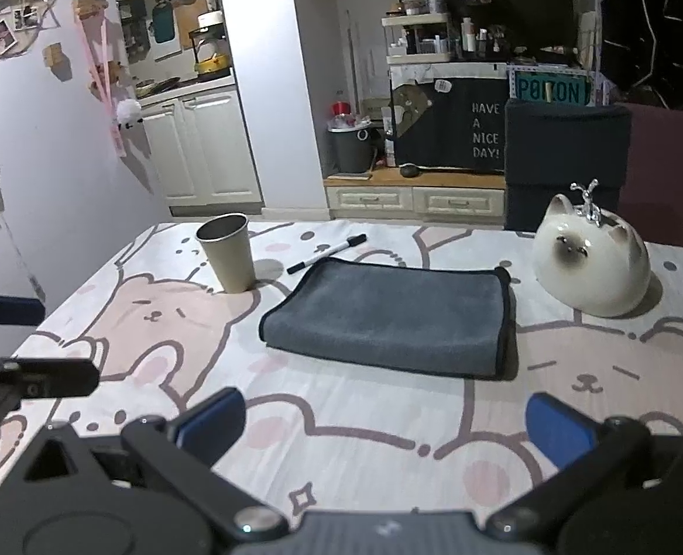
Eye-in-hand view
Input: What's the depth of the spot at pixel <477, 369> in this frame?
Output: 0.435 metres
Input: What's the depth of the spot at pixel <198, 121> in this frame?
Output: 2.473 metres
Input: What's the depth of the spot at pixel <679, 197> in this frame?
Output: 1.491 metres
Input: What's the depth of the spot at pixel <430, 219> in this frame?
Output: 2.298 metres
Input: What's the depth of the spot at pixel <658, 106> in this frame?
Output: 1.466 metres
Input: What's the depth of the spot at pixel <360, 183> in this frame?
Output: 2.344 metres
